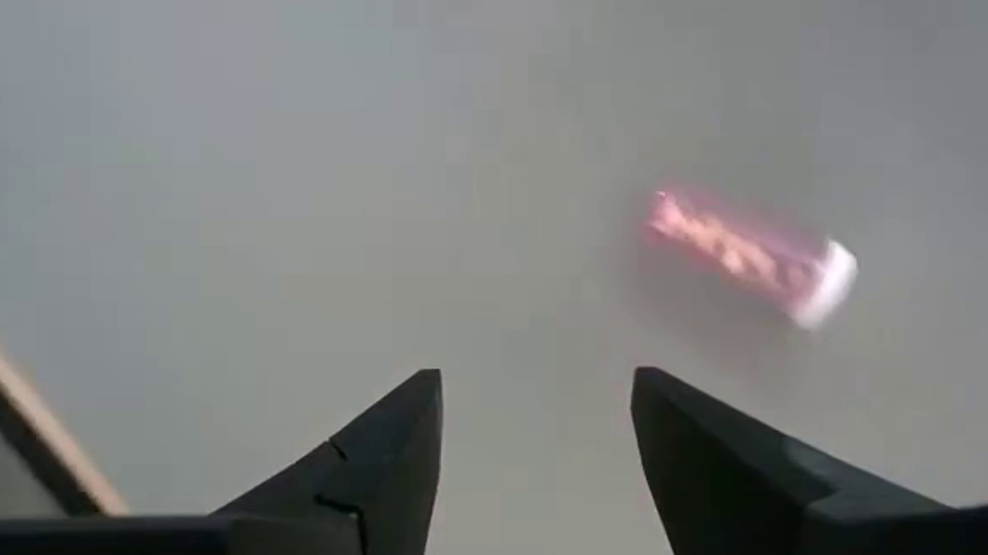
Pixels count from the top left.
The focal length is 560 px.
Question: Can you see if the white cap at (814, 309) is left of the fingertips?
Answer: No

Question: gripper pushed 38 millimeters where it points... still short of the white cap at (814, 309)?
Answer: Yes

